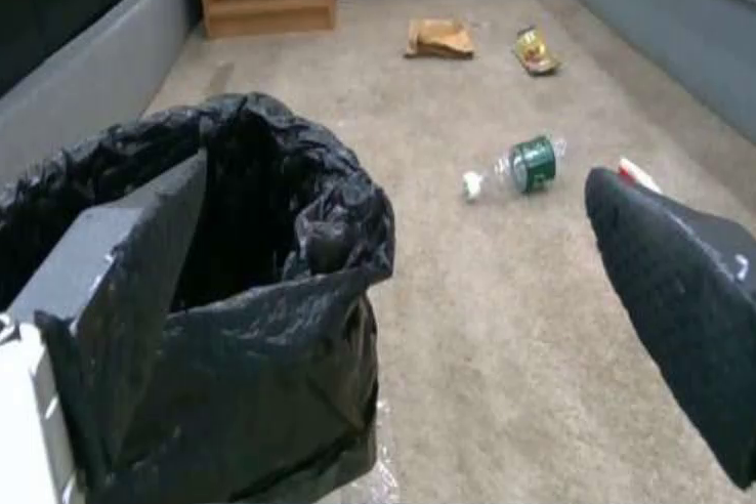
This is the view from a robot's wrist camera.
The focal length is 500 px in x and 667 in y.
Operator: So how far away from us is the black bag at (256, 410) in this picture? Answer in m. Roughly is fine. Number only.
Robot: 0.27
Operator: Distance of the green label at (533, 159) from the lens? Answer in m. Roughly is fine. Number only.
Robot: 0.83
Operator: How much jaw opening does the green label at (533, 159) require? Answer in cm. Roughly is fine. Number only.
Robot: 7
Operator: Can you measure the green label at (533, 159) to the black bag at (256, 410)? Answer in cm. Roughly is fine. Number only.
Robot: 67
